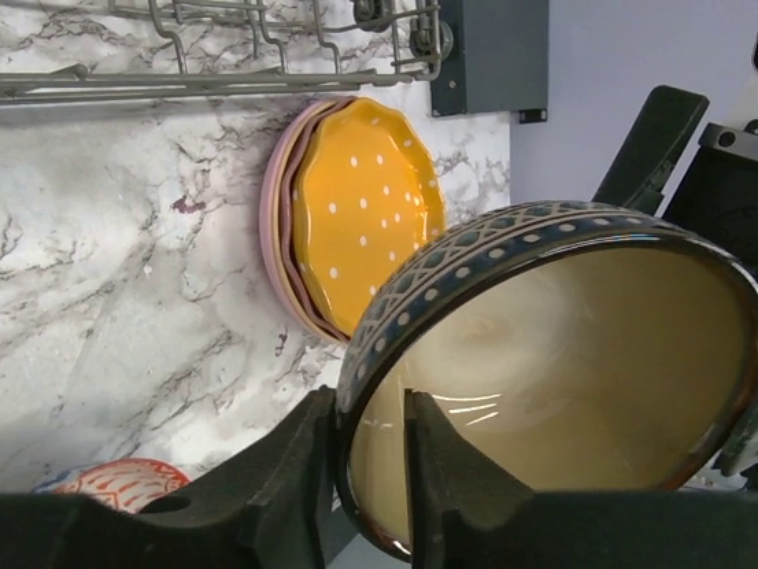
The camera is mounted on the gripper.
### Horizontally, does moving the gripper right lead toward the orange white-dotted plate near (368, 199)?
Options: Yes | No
No

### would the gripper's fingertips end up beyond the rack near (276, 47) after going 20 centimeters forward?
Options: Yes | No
No

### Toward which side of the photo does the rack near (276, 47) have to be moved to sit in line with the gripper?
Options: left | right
right

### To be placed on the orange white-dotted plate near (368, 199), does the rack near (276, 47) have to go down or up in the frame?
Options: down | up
down

